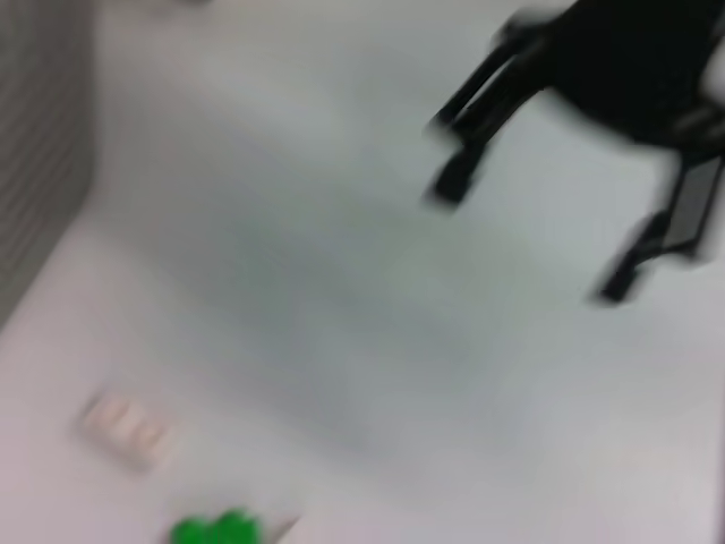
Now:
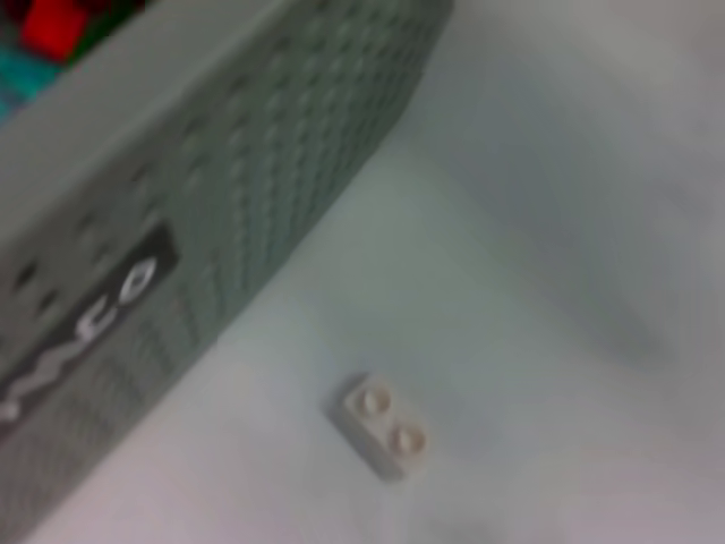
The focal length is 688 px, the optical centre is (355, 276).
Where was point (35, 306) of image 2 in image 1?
out of view
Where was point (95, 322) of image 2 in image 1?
out of view
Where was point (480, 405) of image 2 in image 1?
[208, 393]
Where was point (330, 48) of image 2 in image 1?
out of view
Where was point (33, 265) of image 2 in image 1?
out of view
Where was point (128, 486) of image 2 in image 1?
out of view
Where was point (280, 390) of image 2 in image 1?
[30, 424]
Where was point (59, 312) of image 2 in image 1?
out of view
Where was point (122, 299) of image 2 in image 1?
out of view
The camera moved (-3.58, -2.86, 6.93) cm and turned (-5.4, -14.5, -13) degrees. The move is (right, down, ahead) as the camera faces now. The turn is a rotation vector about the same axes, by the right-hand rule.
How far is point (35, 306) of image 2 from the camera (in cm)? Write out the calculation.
Match in image 1: out of view, so can't triangulate
Estimated depth ~ 9.8 cm
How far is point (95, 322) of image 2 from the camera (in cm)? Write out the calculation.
Match in image 1: out of view, so can't triangulate
Estimated depth ~ 12.1 cm
